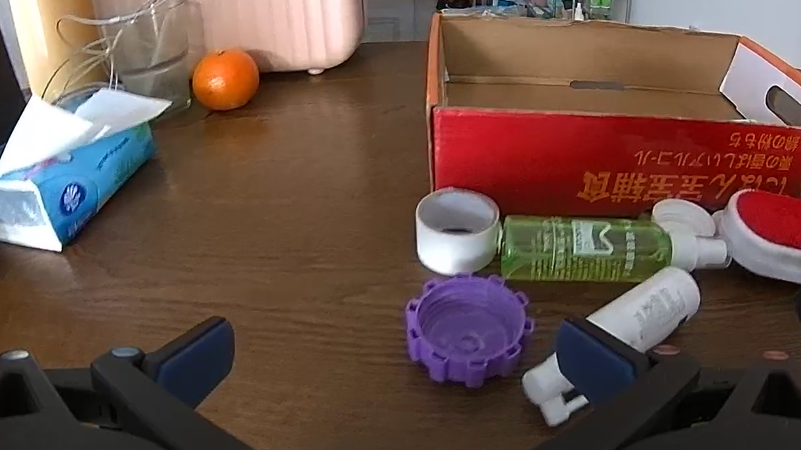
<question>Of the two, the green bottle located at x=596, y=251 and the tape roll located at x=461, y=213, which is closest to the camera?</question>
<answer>the green bottle</answer>
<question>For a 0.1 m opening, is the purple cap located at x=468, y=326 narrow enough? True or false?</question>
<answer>true</answer>
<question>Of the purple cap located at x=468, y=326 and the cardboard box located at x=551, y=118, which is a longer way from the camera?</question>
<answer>the cardboard box</answer>
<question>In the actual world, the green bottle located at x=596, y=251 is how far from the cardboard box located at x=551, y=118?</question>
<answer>2.9 in</answer>
